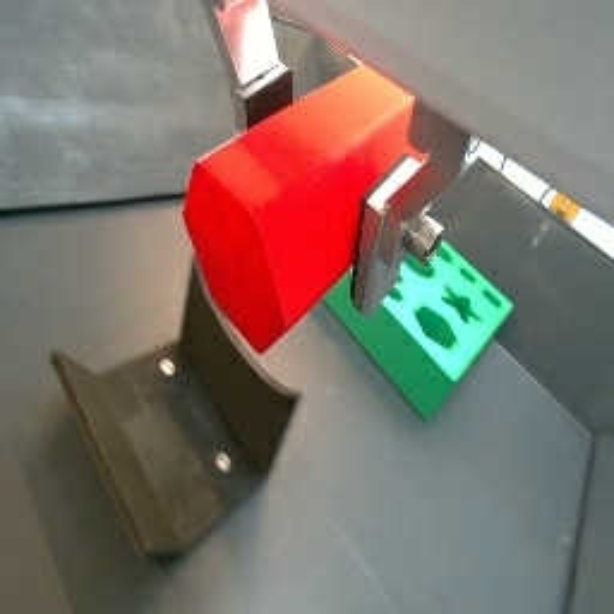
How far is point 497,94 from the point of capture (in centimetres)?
6.3

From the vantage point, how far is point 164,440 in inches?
10.34

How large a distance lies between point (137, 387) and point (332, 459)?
161 millimetres

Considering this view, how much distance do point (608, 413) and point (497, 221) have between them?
23.3 cm

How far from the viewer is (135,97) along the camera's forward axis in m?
0.431

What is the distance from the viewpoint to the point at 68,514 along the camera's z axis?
0.220 m

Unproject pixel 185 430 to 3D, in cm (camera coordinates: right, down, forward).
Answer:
(-8.4, 6.8, 27.4)

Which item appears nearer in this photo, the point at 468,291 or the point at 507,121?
the point at 507,121

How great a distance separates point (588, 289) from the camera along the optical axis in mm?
483

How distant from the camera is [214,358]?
29.1cm

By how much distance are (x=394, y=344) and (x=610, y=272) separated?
311 mm

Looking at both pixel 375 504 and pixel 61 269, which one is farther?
pixel 61 269

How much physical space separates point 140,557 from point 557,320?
536 millimetres

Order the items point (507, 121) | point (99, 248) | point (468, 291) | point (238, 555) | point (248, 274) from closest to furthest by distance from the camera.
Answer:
point (507, 121) → point (248, 274) → point (238, 555) → point (99, 248) → point (468, 291)

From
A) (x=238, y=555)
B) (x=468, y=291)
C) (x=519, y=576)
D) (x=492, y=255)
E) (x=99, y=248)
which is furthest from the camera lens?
(x=492, y=255)

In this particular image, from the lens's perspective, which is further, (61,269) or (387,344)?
(387,344)

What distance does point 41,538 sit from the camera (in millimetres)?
209

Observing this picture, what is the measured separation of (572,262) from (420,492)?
0.347 meters

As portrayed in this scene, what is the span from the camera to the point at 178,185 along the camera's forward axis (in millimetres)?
461

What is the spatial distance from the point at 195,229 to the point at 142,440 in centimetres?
16.9

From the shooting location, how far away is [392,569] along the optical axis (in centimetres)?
27.4

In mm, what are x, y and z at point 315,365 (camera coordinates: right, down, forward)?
(15, 44, 376)

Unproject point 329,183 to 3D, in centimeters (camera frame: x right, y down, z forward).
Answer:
(0.9, -2.9, 11.6)
